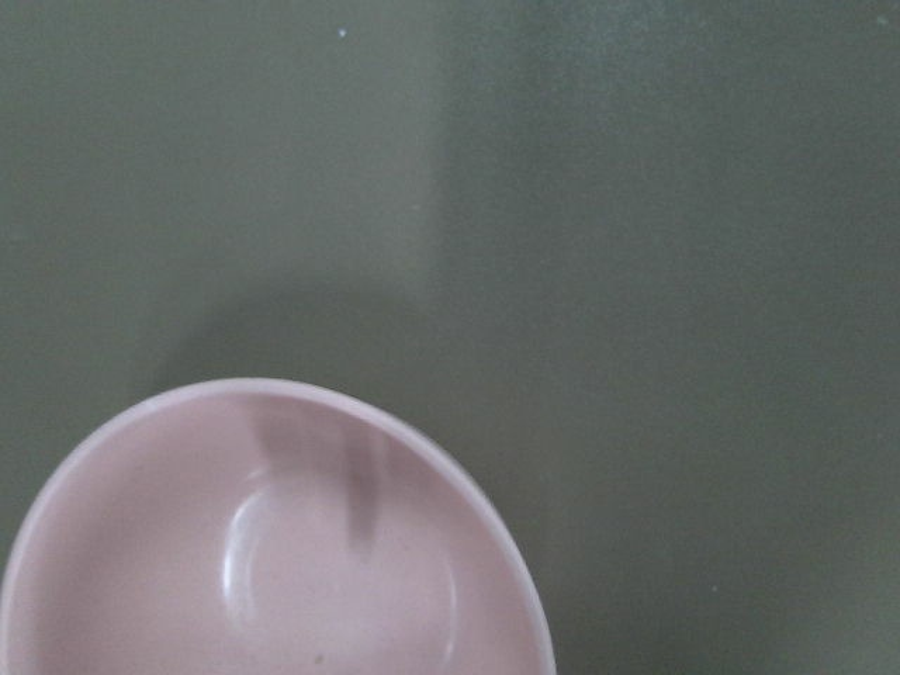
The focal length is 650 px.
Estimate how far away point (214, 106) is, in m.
0.208
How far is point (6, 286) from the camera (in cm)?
22.3
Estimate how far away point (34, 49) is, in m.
0.220
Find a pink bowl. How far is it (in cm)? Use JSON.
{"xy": [242, 526], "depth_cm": 19.2}
